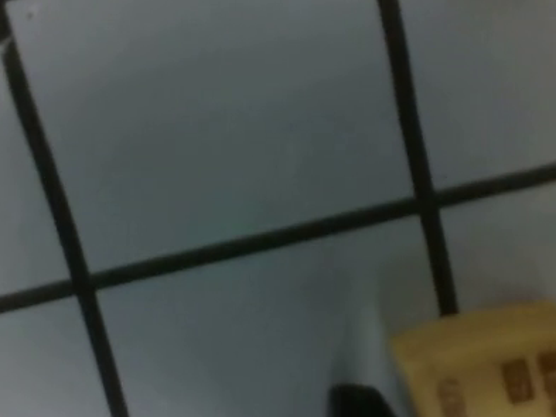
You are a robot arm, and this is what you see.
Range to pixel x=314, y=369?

137 millimetres.

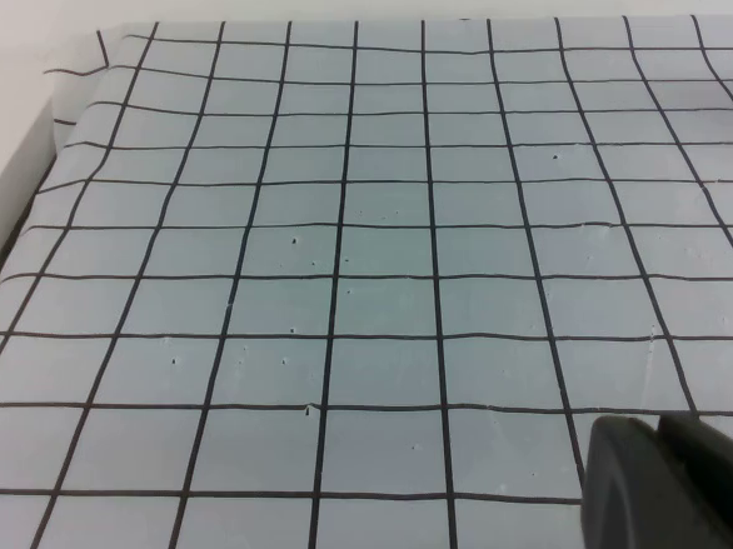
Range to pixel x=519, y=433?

291 millimetres.

